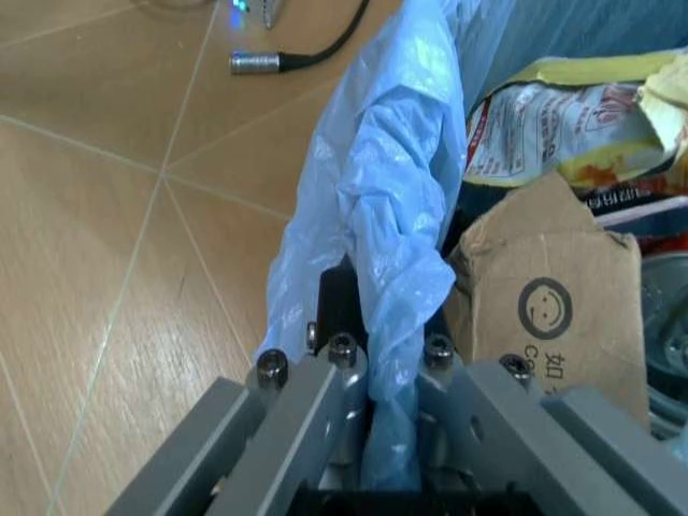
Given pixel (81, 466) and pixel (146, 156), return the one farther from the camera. pixel (146, 156)
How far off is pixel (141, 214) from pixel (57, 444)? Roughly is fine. 15 cm
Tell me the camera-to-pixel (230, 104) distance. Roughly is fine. 36 cm
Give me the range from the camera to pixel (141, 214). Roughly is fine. 31 cm
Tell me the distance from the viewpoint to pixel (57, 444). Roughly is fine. 25 cm
